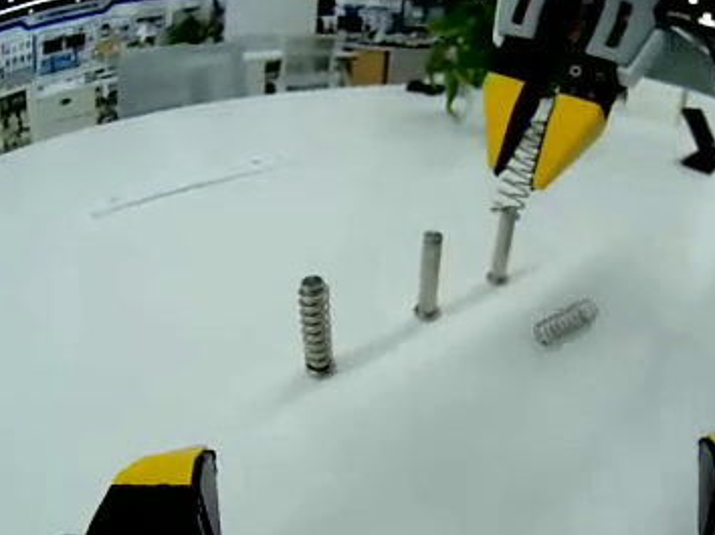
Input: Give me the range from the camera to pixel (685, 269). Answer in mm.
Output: 326 mm.
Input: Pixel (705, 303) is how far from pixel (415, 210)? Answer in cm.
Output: 29.7 cm.
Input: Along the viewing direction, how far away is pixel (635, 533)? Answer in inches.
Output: 5.2 in.
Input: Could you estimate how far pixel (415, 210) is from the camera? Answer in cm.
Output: 43.4 cm.
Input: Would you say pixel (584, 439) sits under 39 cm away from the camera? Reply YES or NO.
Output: YES.
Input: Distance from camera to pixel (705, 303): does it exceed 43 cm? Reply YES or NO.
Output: NO.
